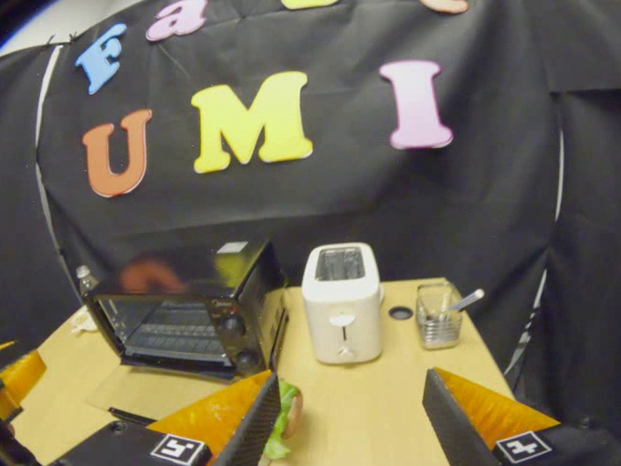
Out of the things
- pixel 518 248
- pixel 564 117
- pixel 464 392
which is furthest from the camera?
pixel 518 248

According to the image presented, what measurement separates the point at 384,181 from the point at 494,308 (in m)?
0.627

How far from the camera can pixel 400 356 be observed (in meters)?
0.486

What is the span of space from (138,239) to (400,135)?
0.892 m

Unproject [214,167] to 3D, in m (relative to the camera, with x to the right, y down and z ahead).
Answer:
(-0.287, -0.223, 0.818)

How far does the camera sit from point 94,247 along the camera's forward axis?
0.856 meters

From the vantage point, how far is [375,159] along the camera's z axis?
2.526 feet

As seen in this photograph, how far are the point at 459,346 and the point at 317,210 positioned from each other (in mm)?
551

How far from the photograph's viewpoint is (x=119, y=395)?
1.299ft

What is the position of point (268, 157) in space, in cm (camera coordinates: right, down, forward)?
(-12.4, -24.5, 80.6)

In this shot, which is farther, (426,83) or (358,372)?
(426,83)

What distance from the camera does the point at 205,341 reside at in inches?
20.09

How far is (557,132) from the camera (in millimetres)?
609

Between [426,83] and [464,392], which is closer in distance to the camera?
[464,392]

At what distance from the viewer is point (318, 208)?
83.2 cm

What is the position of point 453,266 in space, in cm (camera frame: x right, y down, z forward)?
(44.3, 11.1, 82.6)

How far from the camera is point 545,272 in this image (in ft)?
2.417

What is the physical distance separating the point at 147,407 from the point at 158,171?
736 millimetres

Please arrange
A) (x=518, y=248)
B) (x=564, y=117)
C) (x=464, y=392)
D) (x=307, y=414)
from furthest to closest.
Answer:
(x=518, y=248) → (x=564, y=117) → (x=307, y=414) → (x=464, y=392)

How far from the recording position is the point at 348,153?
775 mm

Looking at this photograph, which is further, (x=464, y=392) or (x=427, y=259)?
(x=427, y=259)

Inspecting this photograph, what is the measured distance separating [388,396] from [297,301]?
0.394m

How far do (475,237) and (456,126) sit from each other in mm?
380
